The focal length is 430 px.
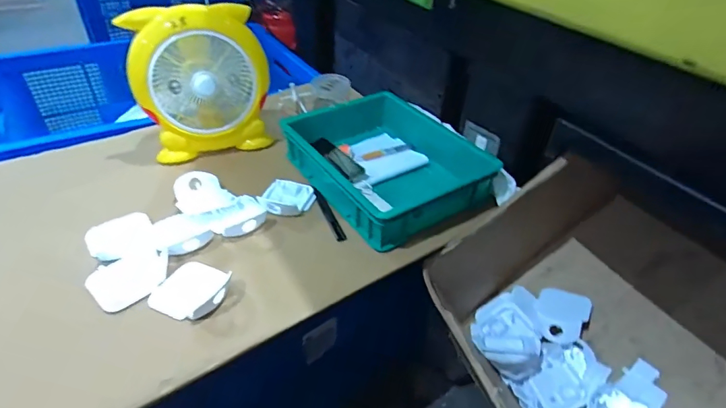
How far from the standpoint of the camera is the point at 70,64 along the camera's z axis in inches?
51.29

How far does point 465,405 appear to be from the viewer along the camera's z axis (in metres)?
1.020

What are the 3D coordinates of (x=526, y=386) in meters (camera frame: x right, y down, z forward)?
(0.284, 0.317, 0.750)

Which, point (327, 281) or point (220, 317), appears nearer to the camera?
point (220, 317)

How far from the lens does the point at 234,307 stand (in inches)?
22.93

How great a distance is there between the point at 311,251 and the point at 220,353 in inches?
8.12

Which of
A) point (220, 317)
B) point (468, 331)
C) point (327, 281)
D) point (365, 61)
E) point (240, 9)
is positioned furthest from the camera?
point (365, 61)

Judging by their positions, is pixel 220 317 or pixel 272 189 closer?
pixel 220 317

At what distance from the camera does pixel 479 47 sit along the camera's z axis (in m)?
0.767

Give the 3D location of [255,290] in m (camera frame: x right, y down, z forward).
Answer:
(-0.152, 0.122, 0.606)

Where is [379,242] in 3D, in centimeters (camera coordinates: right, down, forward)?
(2.6, 6.0, 66.9)

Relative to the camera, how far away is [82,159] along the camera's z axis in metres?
0.818

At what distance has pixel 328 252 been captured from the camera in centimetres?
67.3

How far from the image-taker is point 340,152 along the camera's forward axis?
83.2cm

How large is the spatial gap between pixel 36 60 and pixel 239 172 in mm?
886

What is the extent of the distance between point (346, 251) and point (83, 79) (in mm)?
1191

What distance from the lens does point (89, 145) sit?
0.847 m

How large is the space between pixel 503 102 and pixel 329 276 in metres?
0.447

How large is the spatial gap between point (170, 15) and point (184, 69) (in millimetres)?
109

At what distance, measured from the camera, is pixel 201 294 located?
0.585 metres

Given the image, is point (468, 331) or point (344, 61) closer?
point (468, 331)

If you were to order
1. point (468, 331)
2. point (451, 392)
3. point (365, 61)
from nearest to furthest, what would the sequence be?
point (468, 331) → point (451, 392) → point (365, 61)

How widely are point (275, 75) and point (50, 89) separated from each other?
26.63 inches
